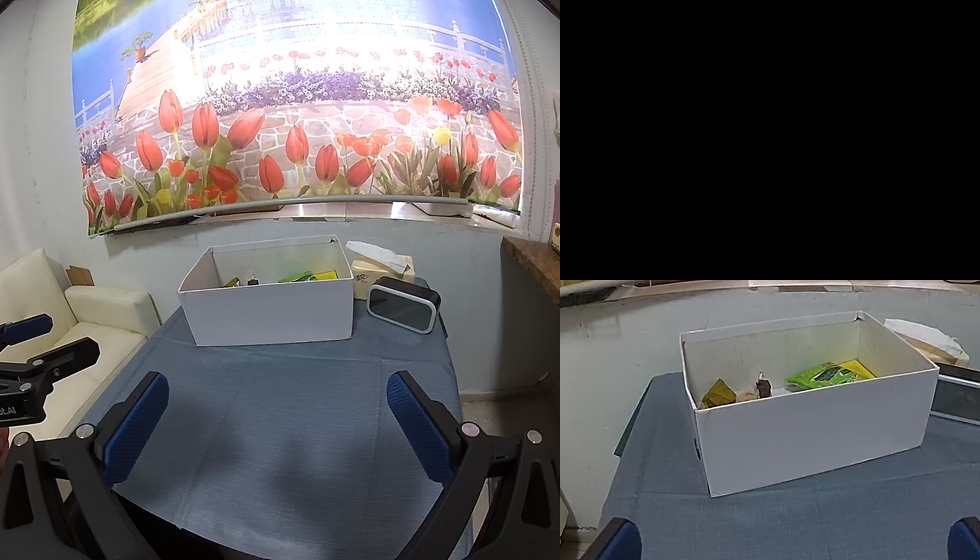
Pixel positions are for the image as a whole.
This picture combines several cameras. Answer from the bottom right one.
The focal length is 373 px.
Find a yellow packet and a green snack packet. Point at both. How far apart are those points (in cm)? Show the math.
Yellow packet: at (717, 394), depth ≈ 51.4 cm
Green snack packet: at (826, 375), depth ≈ 54.9 cm
Difference across the image ≈ 15.8 cm
Depth difference = 54.9 − 51.4 = 3.5 cm
Straight-line distance = √(difference across the image² + depth difference²) = √(15.8² + 3.5²) = 16.2 cm
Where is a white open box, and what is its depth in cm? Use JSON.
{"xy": [817, 429], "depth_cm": 40.1}
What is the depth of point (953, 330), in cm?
74.4
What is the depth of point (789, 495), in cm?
41.3
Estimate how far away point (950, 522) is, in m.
0.376
